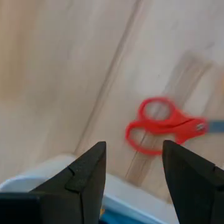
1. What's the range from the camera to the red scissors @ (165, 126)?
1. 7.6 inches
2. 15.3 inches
1
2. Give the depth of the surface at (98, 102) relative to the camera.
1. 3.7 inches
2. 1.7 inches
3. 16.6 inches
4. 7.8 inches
4
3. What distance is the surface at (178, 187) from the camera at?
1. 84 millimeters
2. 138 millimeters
1
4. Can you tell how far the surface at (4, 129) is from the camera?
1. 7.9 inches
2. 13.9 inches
1
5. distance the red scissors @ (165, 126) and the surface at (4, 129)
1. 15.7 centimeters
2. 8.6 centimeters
1
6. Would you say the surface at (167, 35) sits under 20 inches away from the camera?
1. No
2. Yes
2
